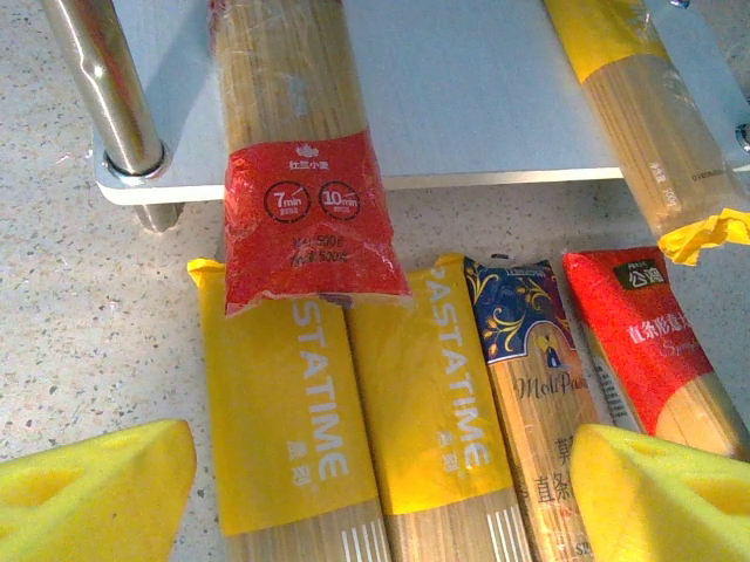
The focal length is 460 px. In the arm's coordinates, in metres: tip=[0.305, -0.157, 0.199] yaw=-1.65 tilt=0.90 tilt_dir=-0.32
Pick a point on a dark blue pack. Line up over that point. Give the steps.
Dark blue pack: at (533, 353)
Spot straight below the gripper: (292, 458)
Offset right in the picture ≈ 0.145 m
Offset up in the picture ≈ 0.065 m
Picture right, in the arm's axes = (cos(yaw), sin(yaw)) = (cos(-1.65), sin(-1.65)) = (-0.079, -0.997)
Picture up, in the arm's axes = (-sin(yaw), cos(yaw)) = (0.997, -0.079)
Move = offset right × picture right + offset up × picture up = 0.145 × (-0.079, -0.997) + 0.065 × (0.997, -0.079) = (0.053, -0.150) m
Goal = tip + move = (0.305, -0.157) + (0.053, -0.150) = (0.358, -0.307) m
Length of the move = √(0.053² + (-0.150)²) = 0.159 m
Lined up before the move (within 0.02 m)? 0.159 ≥ 0.02, so no
